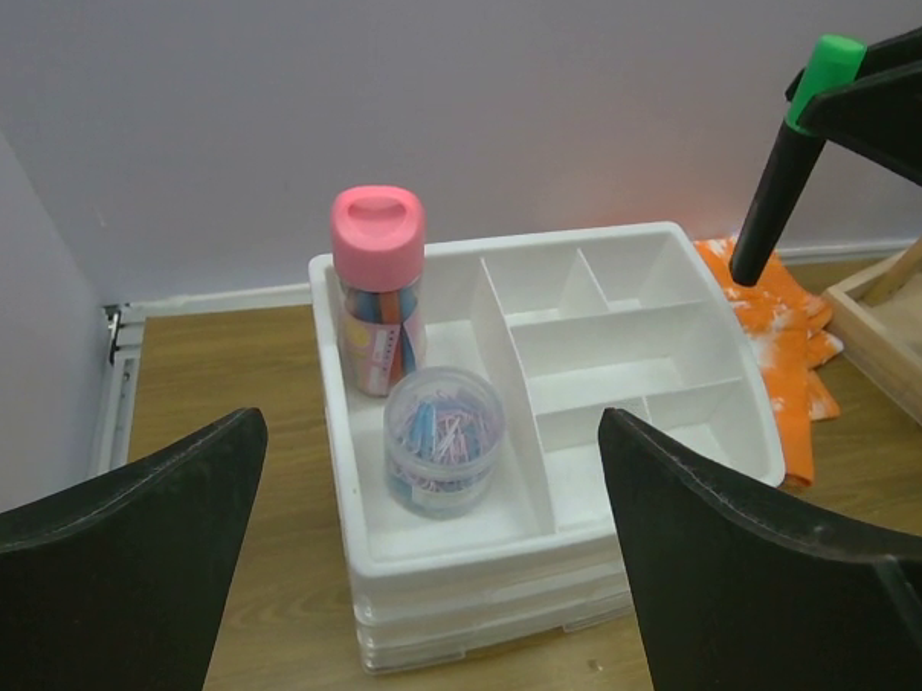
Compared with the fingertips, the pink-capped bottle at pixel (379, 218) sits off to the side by 0.03 meters to the left.
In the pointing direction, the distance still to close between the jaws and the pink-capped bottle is 0.13 meters.
